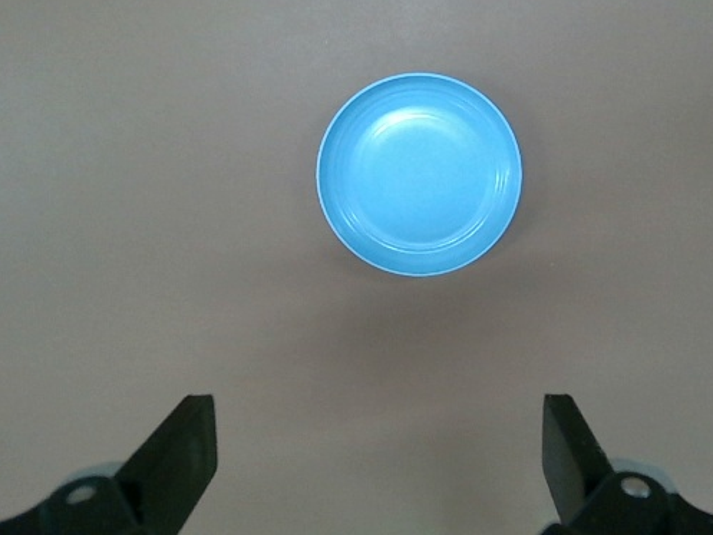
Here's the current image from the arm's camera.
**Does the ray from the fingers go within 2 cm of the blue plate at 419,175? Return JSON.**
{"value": false}

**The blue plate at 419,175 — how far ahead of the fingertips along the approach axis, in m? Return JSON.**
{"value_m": 0.393}

